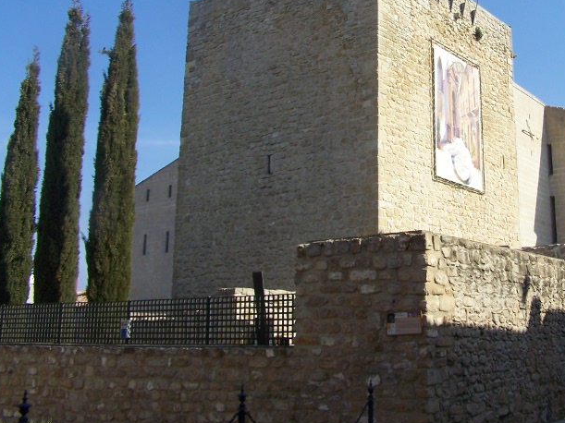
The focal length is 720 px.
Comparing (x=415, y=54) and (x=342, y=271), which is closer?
(x=342, y=271)

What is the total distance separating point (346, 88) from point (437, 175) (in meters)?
2.96

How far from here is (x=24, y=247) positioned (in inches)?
722

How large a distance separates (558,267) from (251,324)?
546 cm

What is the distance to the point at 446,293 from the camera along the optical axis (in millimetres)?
9098

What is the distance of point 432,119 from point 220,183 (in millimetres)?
5548

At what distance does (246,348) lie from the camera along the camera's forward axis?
989 cm

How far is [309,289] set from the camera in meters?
9.61

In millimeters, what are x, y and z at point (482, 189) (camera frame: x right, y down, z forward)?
(5127, -557, 18404)

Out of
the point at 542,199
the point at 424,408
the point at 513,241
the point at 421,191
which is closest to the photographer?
the point at 424,408

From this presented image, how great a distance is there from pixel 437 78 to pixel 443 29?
151 cm

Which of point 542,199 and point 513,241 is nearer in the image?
point 513,241

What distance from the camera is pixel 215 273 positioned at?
1819cm

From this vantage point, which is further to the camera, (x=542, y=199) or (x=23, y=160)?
(x=542, y=199)

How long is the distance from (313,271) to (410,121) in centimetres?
764

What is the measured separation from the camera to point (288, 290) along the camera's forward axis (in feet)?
52.9

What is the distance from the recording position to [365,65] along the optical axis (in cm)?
1586

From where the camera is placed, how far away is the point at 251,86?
60.1 ft

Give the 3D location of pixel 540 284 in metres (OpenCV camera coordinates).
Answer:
(4.13, 1.18, 11.48)

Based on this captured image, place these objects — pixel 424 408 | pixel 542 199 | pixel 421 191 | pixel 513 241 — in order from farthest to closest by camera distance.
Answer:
1. pixel 542 199
2. pixel 513 241
3. pixel 421 191
4. pixel 424 408

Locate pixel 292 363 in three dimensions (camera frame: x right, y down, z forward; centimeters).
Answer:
(13, 198, 951)

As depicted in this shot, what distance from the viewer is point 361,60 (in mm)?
15974

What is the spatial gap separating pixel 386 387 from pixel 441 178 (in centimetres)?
897
